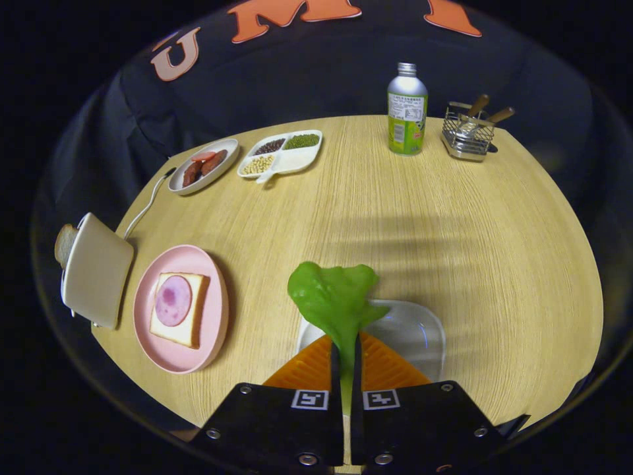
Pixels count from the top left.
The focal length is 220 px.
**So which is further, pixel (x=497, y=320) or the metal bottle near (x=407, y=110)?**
The metal bottle near (x=407, y=110)

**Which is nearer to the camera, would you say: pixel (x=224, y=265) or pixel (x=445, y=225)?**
Pixel (x=445, y=225)

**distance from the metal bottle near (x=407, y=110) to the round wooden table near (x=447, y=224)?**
20.1 cm

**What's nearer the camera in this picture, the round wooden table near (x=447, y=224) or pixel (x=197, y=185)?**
The round wooden table near (x=447, y=224)

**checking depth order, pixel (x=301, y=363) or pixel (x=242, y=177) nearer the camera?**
Pixel (x=301, y=363)

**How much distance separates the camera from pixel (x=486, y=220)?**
22.0 cm

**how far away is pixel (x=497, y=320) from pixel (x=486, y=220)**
15.1 cm

